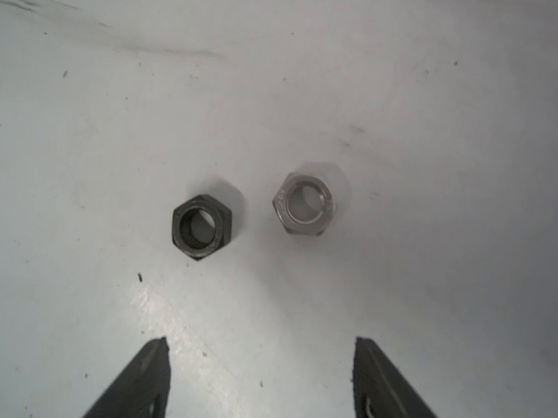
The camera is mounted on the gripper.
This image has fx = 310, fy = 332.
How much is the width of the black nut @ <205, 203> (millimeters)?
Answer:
27
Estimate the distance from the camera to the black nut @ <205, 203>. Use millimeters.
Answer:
132
